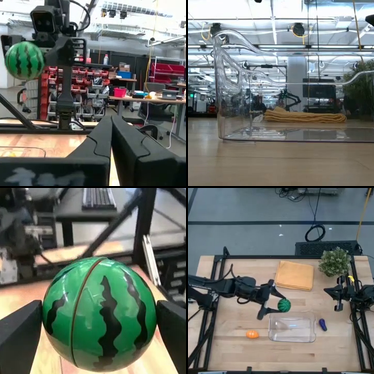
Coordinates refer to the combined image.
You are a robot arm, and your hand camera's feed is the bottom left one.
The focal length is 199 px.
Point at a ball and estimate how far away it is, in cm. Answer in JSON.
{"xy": [99, 314], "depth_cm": 8.5}
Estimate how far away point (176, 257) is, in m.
0.677
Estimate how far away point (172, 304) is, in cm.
9.8
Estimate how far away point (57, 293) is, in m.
0.095
